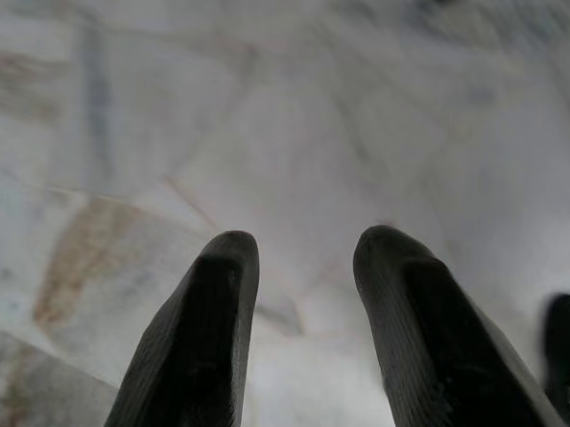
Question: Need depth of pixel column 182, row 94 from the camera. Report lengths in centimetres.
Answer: 77.9 centimeters

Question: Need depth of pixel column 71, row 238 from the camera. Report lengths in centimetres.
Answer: 76.8 centimeters

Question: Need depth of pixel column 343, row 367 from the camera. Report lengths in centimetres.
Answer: 64.9 centimeters

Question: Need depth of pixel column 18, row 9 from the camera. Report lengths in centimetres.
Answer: 82.3 centimeters

